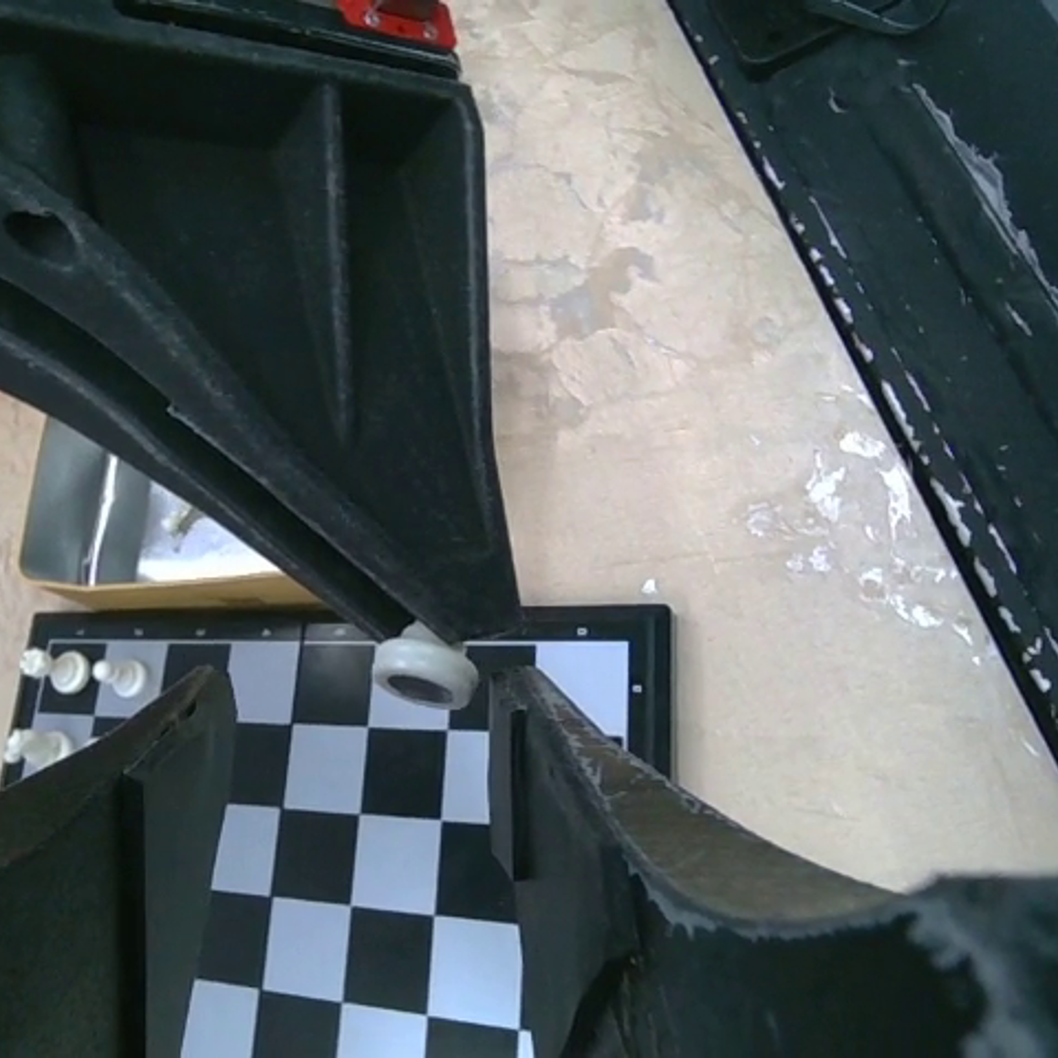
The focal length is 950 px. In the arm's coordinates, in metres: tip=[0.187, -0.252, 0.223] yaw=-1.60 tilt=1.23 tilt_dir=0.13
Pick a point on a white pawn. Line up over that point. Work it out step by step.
White pawn: pixel (27, 739)
Going straight down, the gripper lands at: (640, 809)
Error right in the image ≈ -0.230 m
Error up in the image ≈ 0.030 m
Image right, in the arm's axes = (cos(yaw), sin(yaw)) = (cos(-1.60), sin(-1.60)) = (-0.029, -1.000)
Image up, in the arm's axes = (-sin(yaw), cos(yaw)) = (1.000, -0.029)
Move = error right × image right + error up × image up = -0.230 × (-0.029, -1.000) + 0.030 × (1.000, -0.029) = (0.037, 0.229) m
Goal = tip + move = (0.187, -0.252) + (0.037, 0.229) = (0.224, -0.023) m
Distance to move = √(0.037² + 0.229²) = 0.232 m
Lined up before moving (within 0.02 m)? 0.232 ≥ 0.02, so no
